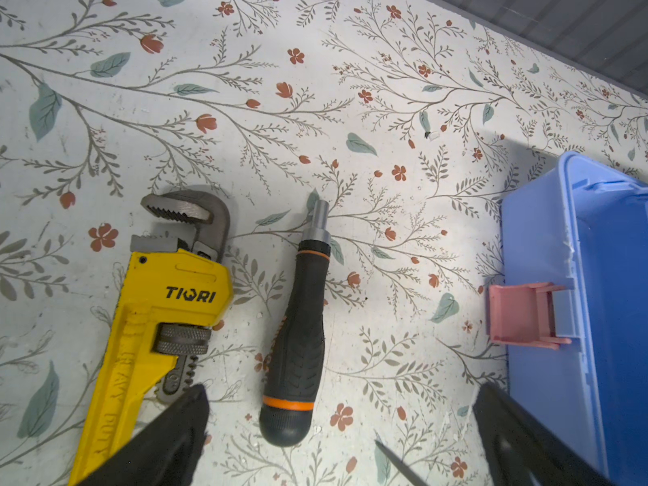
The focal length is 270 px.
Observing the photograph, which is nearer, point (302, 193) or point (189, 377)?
point (189, 377)

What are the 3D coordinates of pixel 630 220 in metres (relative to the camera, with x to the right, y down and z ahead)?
(0.319, -0.021, 0.261)

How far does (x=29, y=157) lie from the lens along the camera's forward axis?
0.189 meters

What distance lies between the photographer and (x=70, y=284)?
178 millimetres

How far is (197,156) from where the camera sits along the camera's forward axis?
8.50 inches

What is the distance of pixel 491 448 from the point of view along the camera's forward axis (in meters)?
0.083

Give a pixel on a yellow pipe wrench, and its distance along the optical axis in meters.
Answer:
(150, 320), 0.165 meters

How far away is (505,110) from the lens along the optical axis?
323 millimetres

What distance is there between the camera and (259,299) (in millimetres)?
202

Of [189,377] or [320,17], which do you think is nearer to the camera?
[189,377]

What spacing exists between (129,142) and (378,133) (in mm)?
204

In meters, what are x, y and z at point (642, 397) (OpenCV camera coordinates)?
(0.309, 0.139, 0.242)

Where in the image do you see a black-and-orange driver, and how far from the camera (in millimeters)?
(298, 337), 173 millimeters

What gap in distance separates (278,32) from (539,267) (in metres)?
0.310

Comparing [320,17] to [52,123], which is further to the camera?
[320,17]

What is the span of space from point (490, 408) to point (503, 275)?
22.2cm

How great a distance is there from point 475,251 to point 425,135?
0.122 m

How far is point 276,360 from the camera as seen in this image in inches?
6.63

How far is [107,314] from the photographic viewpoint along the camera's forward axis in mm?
179
